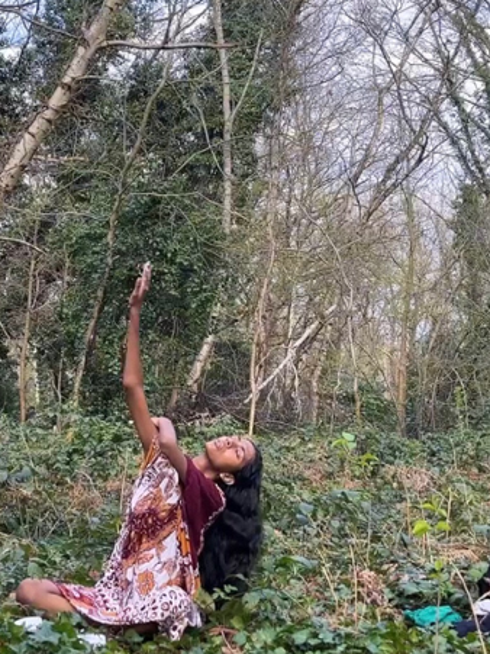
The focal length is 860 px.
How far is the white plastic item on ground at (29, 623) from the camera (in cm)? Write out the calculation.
Edges: (14, 623), (43, 623)
Real span ≈ 12.3 cm
Span in pixels = 43 - 14 = 29 px
Depth = focal length · real span / span in pixels = 860 · 12.3 / 29 = 364.8 cm
